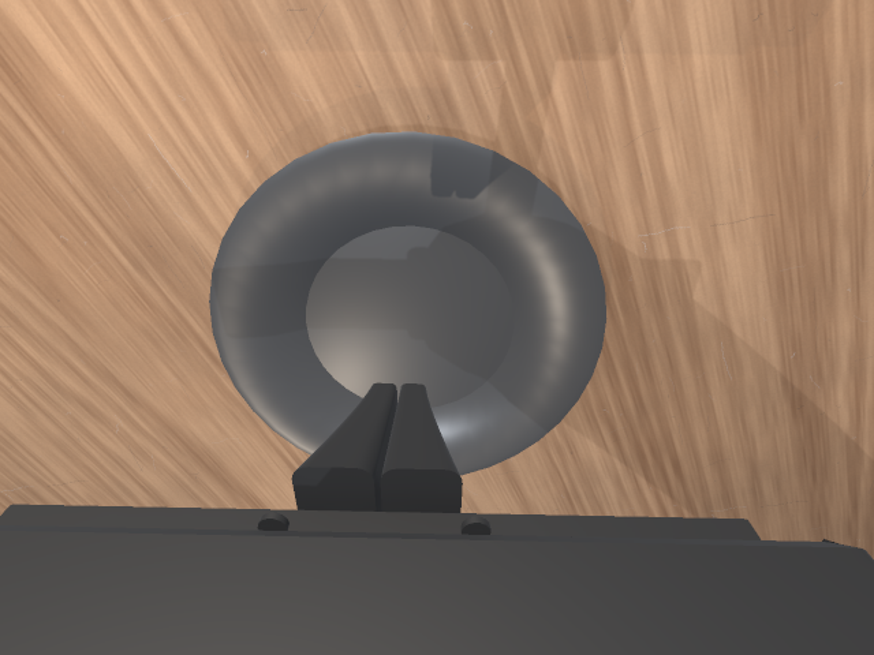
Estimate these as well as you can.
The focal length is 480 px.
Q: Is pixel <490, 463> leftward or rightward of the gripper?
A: right
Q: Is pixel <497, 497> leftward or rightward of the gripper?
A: right
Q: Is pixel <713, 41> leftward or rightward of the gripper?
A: right
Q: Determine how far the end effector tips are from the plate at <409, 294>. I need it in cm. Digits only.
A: 6.2
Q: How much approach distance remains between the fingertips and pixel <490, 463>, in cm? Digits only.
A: 5.1
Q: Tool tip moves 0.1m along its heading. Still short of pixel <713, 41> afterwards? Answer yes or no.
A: No.
